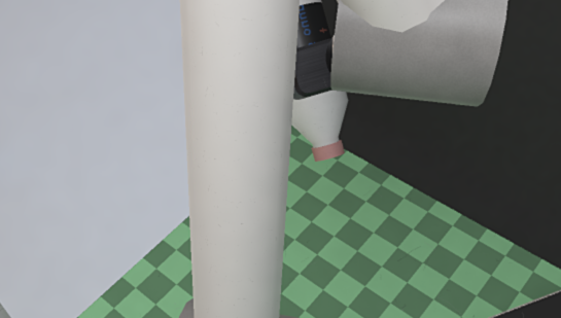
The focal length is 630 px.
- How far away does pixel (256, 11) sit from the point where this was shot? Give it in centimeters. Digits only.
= 26.2
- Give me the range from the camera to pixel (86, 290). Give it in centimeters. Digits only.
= 163.5
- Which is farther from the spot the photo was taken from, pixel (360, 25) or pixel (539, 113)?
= pixel (539, 113)
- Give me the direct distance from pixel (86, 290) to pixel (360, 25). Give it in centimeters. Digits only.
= 149.6
